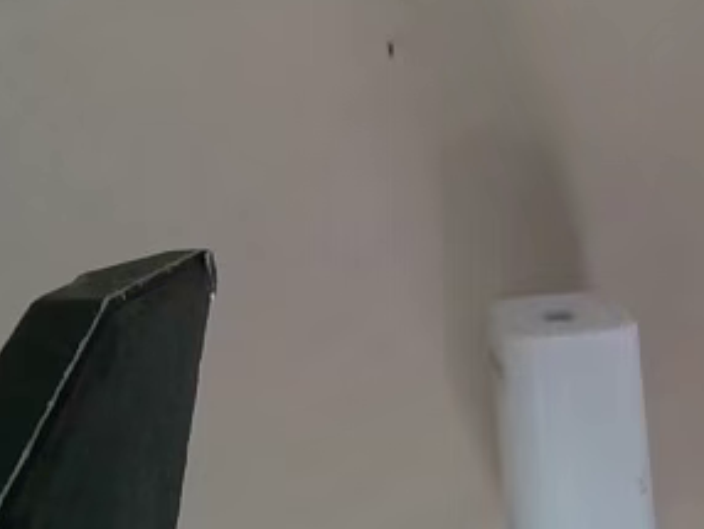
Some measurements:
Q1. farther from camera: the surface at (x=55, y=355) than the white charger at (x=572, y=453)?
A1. No

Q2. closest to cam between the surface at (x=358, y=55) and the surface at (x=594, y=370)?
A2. The surface at (x=594, y=370)

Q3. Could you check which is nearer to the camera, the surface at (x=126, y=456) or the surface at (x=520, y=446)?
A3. The surface at (x=126, y=456)

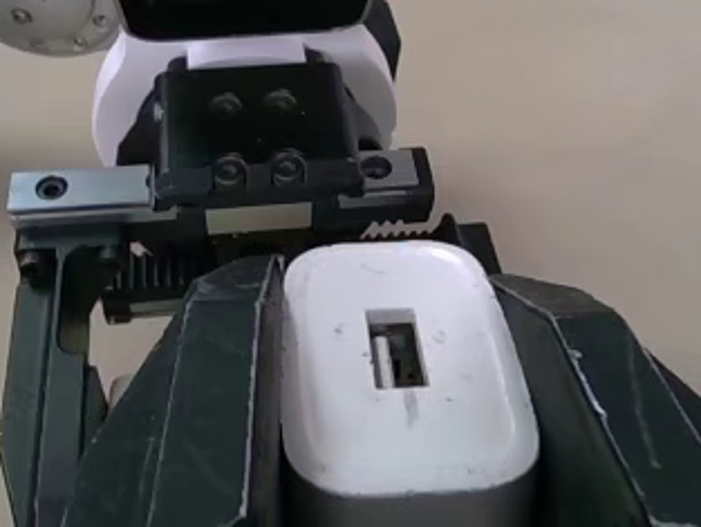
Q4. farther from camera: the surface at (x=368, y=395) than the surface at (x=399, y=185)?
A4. No

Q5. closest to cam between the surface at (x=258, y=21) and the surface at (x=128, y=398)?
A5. The surface at (x=128, y=398)

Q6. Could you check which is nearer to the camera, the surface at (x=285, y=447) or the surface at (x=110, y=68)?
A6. The surface at (x=285, y=447)

